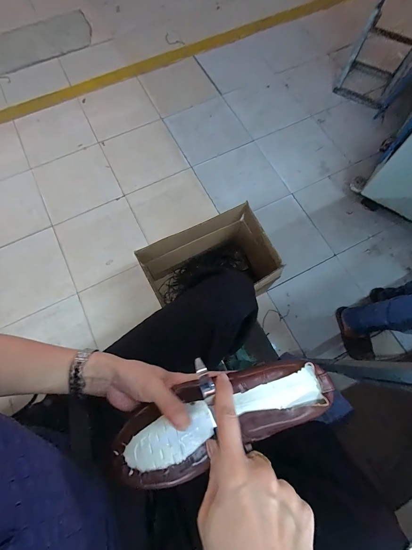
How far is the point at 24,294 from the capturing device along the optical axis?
50.13 inches

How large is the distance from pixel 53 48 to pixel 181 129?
1161 millimetres

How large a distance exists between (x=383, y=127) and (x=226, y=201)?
1105 mm

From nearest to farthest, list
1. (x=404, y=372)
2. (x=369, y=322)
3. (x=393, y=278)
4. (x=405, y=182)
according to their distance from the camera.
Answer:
(x=404, y=372) < (x=369, y=322) < (x=405, y=182) < (x=393, y=278)

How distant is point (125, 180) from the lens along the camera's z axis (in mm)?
1424

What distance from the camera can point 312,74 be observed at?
166.5cm

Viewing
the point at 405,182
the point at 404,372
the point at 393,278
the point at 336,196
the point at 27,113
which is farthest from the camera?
the point at 27,113

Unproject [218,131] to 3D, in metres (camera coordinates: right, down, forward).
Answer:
(0.069, -0.818, 1.501)

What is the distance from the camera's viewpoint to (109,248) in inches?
53.26

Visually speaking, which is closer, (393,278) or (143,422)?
(143,422)

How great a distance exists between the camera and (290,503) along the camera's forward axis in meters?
0.186

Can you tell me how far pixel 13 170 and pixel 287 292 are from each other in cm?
175.2

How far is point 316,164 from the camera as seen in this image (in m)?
1.487

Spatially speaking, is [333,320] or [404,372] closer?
[404,372]

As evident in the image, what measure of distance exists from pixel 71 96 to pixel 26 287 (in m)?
1.196

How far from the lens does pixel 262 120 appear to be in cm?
157.6

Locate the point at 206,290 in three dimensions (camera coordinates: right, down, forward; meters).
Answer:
(0.001, 0.027, 0.449)

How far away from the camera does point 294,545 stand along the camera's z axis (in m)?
0.168

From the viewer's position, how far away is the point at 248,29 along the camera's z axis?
183.1cm

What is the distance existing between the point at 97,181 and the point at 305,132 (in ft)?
4.017

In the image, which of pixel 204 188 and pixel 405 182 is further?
pixel 204 188

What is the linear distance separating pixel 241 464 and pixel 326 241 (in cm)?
130.3

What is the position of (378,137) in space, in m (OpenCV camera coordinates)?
(1.067, -0.848, 1.626)
